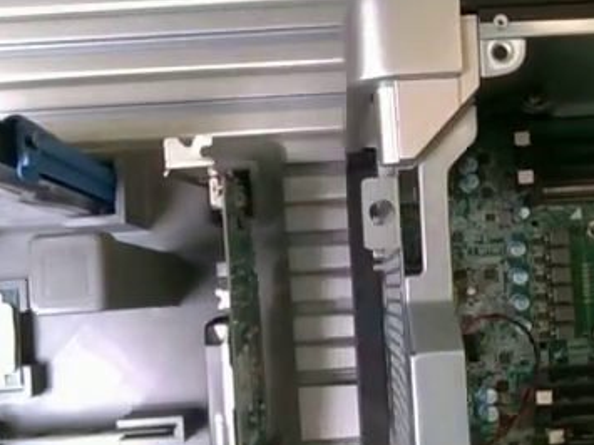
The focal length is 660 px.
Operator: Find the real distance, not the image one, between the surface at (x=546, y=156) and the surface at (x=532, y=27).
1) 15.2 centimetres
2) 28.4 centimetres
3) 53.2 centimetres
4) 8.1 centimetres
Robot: 1
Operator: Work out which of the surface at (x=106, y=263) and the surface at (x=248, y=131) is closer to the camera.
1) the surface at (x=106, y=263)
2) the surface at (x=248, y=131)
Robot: 1
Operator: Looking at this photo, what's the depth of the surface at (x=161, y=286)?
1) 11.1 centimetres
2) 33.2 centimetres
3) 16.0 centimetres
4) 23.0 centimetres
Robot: 2
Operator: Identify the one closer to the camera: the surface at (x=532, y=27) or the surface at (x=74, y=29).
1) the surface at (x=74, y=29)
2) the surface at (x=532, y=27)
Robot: 2
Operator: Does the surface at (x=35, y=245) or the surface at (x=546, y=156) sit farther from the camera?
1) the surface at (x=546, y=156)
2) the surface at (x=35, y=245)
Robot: 1
